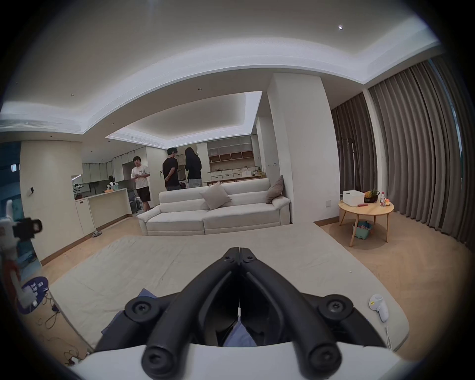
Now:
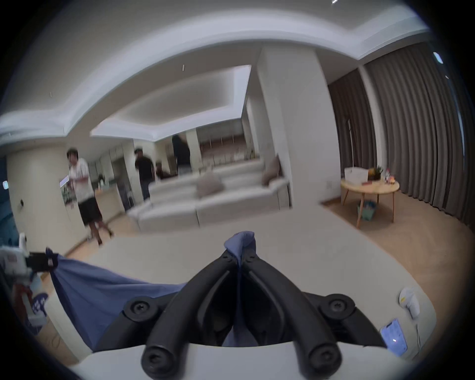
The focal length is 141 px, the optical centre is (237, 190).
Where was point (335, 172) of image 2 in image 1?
[335, 193]
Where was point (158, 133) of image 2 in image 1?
[170, 143]
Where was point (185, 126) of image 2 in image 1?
[196, 138]
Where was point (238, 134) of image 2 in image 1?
[247, 151]
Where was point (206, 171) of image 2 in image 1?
[215, 185]
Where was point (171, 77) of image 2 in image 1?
[188, 94]
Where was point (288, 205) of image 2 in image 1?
[288, 223]
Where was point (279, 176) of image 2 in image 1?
[282, 195]
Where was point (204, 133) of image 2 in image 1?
[214, 147]
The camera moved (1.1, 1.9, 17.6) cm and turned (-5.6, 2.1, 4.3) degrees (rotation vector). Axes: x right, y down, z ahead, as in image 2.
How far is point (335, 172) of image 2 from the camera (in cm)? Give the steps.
Same point in image 1: (335, 193)
Lens distortion: too large to triangulate
Depth by eye: about 168.4 cm
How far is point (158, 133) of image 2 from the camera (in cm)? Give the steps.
Same point in image 1: (170, 143)
Lens distortion: too large to triangulate
Depth by eye: about 521.0 cm
